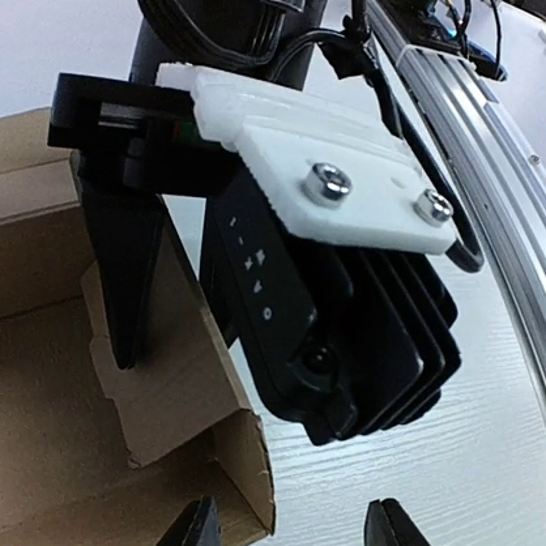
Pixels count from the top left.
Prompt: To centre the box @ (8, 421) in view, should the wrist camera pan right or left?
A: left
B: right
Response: A

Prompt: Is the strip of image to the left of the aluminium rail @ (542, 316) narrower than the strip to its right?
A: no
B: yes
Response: A

